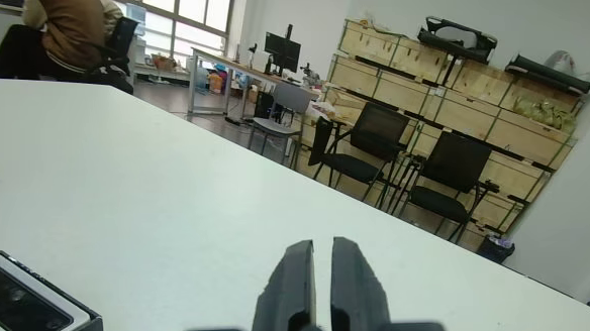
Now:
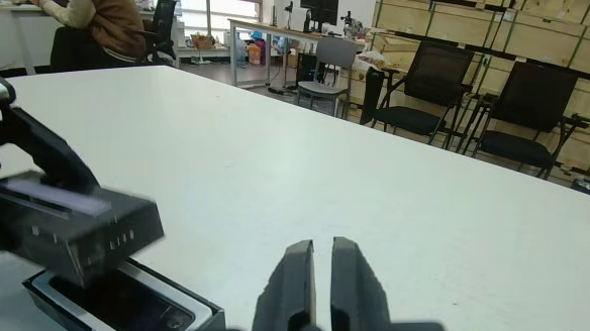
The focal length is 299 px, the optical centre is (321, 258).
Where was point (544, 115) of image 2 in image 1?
[463, 178]
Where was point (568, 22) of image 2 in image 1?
[487, 103]
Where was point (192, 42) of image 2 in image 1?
[152, 61]
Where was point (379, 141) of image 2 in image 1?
[305, 185]
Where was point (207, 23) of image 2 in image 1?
[170, 46]
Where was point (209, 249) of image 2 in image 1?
[108, 265]
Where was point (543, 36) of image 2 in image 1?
[466, 113]
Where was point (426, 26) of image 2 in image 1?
[373, 89]
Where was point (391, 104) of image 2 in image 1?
[338, 151]
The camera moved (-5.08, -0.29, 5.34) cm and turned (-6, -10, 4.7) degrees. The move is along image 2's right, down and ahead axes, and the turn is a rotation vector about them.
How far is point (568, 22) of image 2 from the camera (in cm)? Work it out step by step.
Same point in image 1: (487, 103)
Lens distortion: too large to triangulate
Depth ≈ 172.5 cm
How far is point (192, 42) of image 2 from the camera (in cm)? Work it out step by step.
Same point in image 1: (152, 61)
Lens distortion: small
Without the rotation = (152, 61) rotated by (6, 10, -4.7) degrees = (190, 45)
Disparity in y = 45 - 42 = 3 px, too small to triangulate
Depth ≈ 341.1 cm
